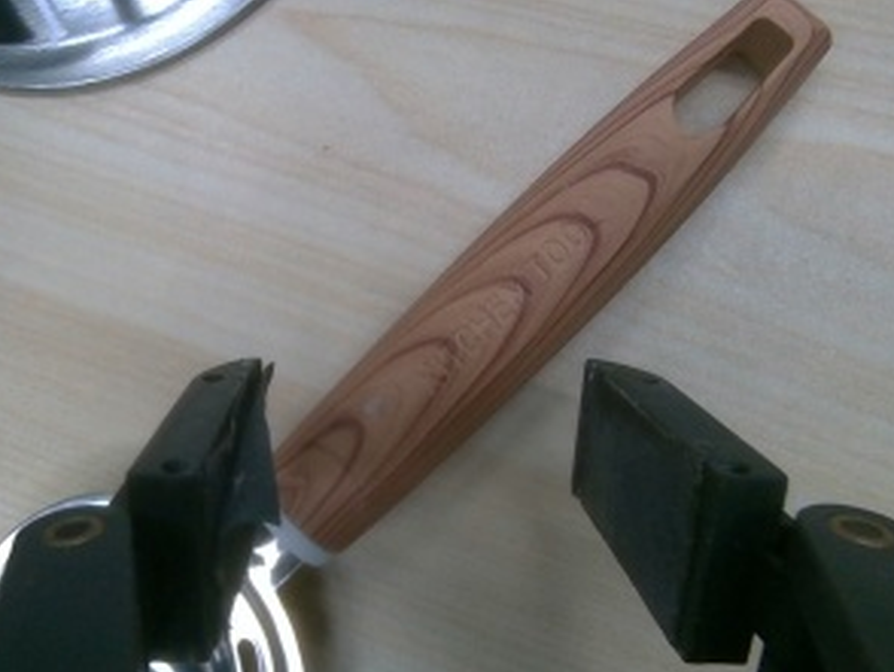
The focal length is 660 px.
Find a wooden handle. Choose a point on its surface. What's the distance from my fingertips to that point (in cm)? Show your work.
Where the fingertips would meet: at (413, 399), depth ≈ 11.2 cm
Wooden handle: at (497, 314), depth ≈ 11.7 cm
Forward = object depth - fingertip depth = 11.7 - 11.2 = 0.5 cm
Right of the fingertips ≈ 1.5 cm
Down from the fingertips ≈ -1.5 cm
Total distance = √(forward² + right² + down²) = √(0.5² + 1.5² + (-1.5)²) = 2.2 cm
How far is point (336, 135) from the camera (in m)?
0.133
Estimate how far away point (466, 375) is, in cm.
11.7
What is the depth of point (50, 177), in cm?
14.5
